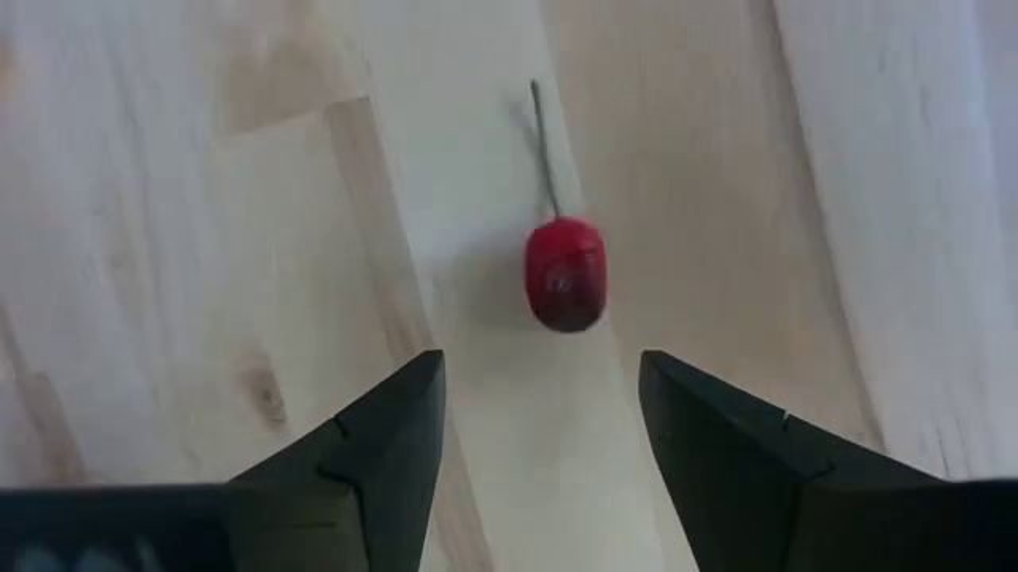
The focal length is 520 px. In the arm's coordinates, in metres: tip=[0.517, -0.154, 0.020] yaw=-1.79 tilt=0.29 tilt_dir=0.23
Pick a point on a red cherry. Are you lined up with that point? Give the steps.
Red cherry: at (565, 275)
Going straight down, the gripper lands at: (560, 351)
Gap right in the picture ≈ 0.002 m
Gap up in the picture ≈ 0.020 m
Picture right, in the arm's axes = (cos(yaw), sin(yaw)) = (cos(-1.79), sin(-1.79)) = (-0.217, -0.976)
Picture up, in the arm's axes = (-sin(yaw), cos(yaw)) = (0.976, -0.217)
Move = gap right · picture right + gap up · picture up = 0.002 · (-0.217, -0.976) + 0.020 · (0.976, -0.217) = (0.019, -0.006) m
Target = tip + move = (0.517, -0.154) + (0.019, -0.006) = (0.536, -0.160) m
Length of the move = √(0.019² + (-0.006)²) = 0.01992 m
Lined up (within 0.02 m)? 0.01992 < 0.02, so yes
